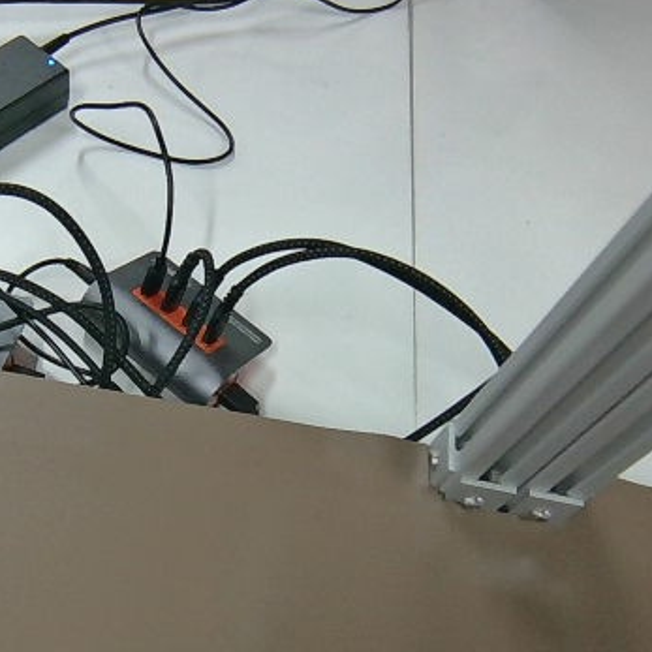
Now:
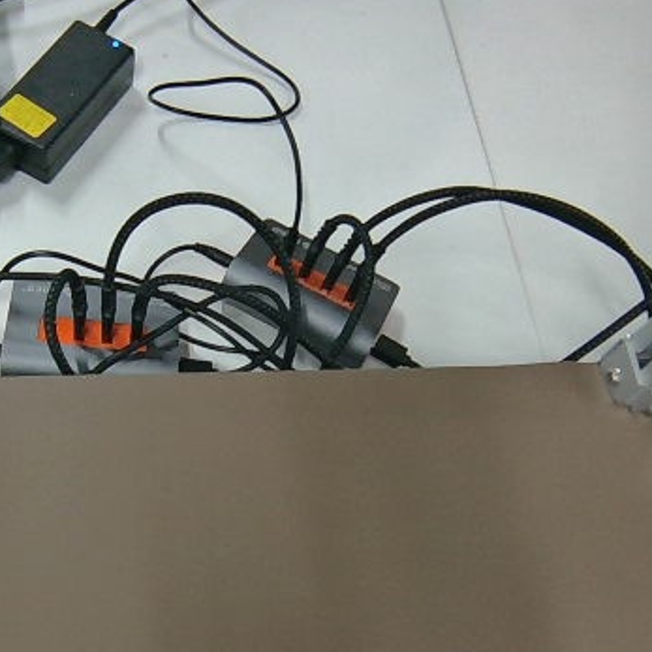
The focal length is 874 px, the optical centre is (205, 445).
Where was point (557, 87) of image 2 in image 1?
[509, 187]
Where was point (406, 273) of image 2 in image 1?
[290, 332]
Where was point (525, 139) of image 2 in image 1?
[458, 230]
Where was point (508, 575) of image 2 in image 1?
[251, 642]
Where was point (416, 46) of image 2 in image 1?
[371, 123]
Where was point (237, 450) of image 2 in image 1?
[1, 450]
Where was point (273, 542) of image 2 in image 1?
[4, 550]
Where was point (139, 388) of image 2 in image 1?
out of view
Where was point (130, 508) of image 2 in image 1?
out of view
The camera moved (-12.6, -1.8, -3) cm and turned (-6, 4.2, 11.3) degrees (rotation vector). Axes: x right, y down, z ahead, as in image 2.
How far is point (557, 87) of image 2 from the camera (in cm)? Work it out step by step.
Same point in image 1: (509, 187)
Lens distortion: small
With the camera's turn undone = (509, 187) rotated by (6, -4.2, -11.3) degrees = (384, 41)
Disparity in x = 384 - 557 = -173 px
Pixels from centre = 384 - 205 = 179 px
Depth = (focal length * move right - pixels from centre * move ahead) / disparity = (874 * (-12.6) - 179 * (-3)) / (-173) = (-11012.4 - (-537)) / (-173) = -10475.4 / (-173) = 60.6 cm
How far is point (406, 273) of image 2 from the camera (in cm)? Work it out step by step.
Same point in image 1: (290, 332)
Lens distortion: small
With the camera's turn undone = (290, 332) rotated by (6, -4.2, -11.3) degrees = (194, 230)
Disparity in x = 194 - 406 = -212 px
Pixels from centre = 194 - 205 = -11 px
Depth = (focal length * move right - pixels from centre * move ahead) / disparity = (874 * (-12.6) - (-11) * (-3)) / (-212) = (-11012.4 - 33) / (-212) = -11045.4 / (-212) = 52.1 cm
